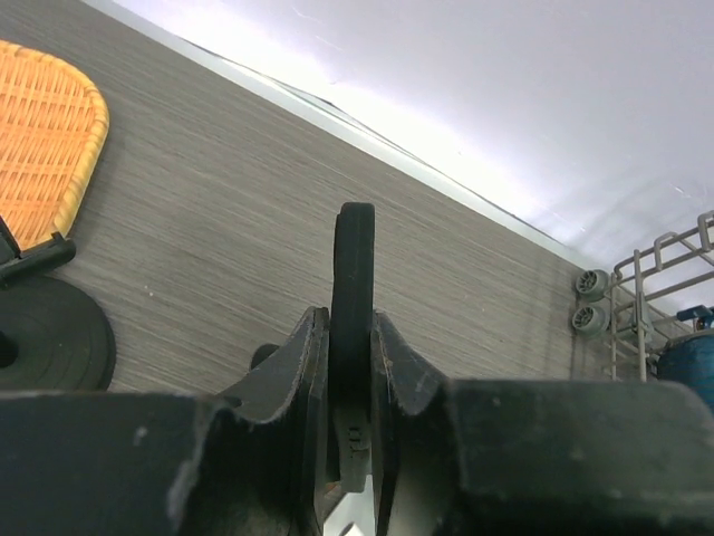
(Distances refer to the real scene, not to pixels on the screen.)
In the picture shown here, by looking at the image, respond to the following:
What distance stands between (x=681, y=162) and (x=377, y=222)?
28.1 centimetres

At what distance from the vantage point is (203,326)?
0.32m

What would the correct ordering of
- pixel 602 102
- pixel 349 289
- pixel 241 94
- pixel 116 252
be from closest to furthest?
1. pixel 349 289
2. pixel 116 252
3. pixel 602 102
4. pixel 241 94

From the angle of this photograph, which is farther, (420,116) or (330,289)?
(420,116)

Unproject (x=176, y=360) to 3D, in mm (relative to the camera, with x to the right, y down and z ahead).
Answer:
(-125, 62, 300)

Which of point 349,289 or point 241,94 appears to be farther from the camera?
point 241,94

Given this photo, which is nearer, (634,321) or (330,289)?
(330,289)

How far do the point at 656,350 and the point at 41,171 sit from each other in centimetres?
53.4

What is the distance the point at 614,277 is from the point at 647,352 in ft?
0.26

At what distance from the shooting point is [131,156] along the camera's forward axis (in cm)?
35.2

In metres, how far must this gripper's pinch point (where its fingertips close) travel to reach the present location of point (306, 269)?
0.22

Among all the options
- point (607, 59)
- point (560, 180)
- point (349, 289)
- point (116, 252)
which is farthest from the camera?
point (560, 180)

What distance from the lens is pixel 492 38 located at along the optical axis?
1.181ft

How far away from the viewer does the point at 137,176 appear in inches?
13.65

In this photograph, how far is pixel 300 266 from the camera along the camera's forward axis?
0.37 meters

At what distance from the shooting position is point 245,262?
34.9 cm

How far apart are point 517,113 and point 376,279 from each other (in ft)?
0.67

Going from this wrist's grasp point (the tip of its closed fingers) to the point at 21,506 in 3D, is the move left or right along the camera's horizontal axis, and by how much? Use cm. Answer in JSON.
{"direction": "left", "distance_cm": 1.9}

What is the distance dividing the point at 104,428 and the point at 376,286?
354 mm

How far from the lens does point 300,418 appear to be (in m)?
0.07

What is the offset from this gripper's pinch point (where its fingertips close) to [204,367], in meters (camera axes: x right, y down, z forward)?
(-0.103, 0.050, 0.155)

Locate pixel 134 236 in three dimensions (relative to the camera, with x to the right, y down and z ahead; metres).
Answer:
(-0.167, -0.025, 0.325)

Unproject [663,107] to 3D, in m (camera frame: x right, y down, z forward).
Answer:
(0.255, -0.136, 0.361)

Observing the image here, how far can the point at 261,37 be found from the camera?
1.388 ft

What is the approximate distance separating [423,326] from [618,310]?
0.19m

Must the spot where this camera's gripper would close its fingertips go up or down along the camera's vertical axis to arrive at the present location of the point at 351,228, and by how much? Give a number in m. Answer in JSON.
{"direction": "up", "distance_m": 0.032}

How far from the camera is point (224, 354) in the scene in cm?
31.3
